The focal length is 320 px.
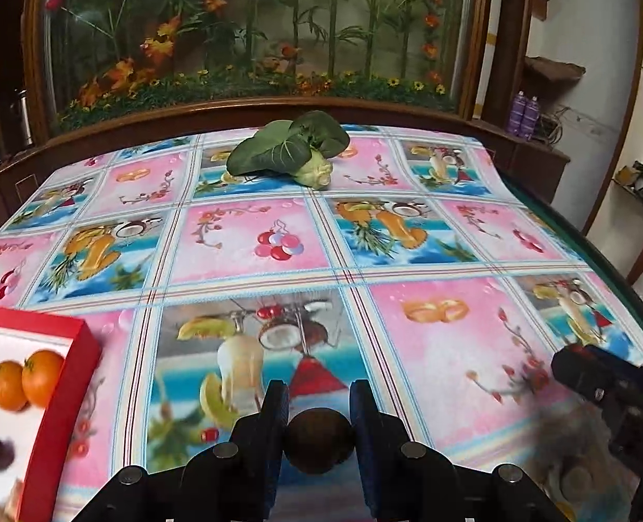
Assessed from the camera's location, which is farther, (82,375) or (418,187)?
(418,187)

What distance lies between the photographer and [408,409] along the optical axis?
0.514 feet

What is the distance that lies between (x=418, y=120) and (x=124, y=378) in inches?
48.22

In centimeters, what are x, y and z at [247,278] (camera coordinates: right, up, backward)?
(-5.6, -1.3, -24.7)

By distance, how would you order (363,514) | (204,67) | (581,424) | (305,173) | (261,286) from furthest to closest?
(204,67) → (305,173) → (261,286) → (581,424) → (363,514)

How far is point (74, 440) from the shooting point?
0.123m

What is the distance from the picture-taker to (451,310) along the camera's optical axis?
0.753 feet

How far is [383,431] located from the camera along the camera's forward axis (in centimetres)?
8.2

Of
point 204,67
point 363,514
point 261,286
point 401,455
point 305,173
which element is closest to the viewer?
point 401,455

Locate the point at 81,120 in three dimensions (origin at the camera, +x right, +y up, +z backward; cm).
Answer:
(-94.5, 61.5, -97.1)

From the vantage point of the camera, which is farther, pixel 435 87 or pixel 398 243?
pixel 435 87

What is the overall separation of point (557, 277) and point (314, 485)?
0.315 metres

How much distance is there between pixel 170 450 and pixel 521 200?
56.3cm

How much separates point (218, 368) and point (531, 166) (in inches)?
58.88

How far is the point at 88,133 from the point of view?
37.54 inches

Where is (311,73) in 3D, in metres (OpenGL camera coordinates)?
(-0.035, 0.697, -1.063)

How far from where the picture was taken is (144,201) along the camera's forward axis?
1.165 feet

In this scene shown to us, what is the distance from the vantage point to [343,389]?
6.65 inches

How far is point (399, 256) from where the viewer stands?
285mm

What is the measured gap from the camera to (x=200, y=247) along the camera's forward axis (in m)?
0.281

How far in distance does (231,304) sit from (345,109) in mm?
1057
